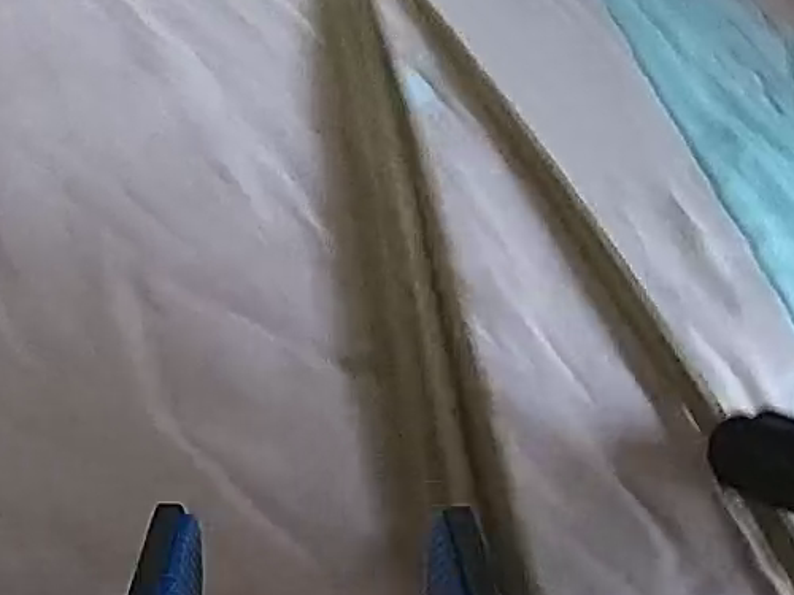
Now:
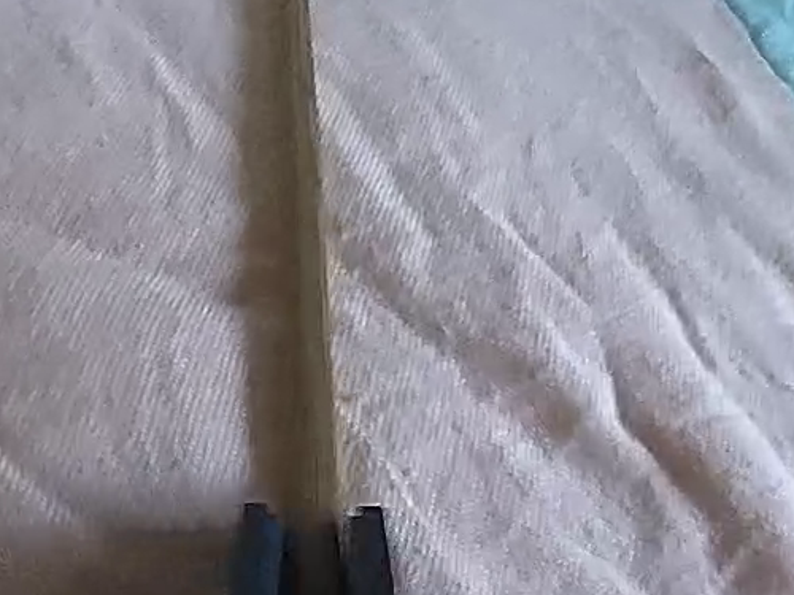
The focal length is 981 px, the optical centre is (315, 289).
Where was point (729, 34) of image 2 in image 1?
[698, 186]
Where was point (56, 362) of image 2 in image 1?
[250, 410]
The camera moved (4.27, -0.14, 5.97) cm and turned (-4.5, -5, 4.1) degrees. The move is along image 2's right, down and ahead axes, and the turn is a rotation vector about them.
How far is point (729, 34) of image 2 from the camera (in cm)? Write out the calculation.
In image 1: (698, 186)
Lens distortion: too large to triangulate
Estimated depth ≈ 22.8 cm
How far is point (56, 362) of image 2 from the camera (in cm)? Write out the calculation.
In image 1: (250, 410)
Lens distortion: small
Corrected for the turn = (250, 410) rotated by (4.5, 5, -4.1) degrees = (342, 333)
Disparity in x = 342 − 56 = 286 px
Pixels from centre = 342 − 315 = 27 px
Depth = (focal length × move right − pixels from centre × move ahead) / disparity = (981 × 4.27 − 27 × 5.97) / 286 = (4188.87 − 161.19) / 286 = 4027.68 / 286 = 14.1 cm
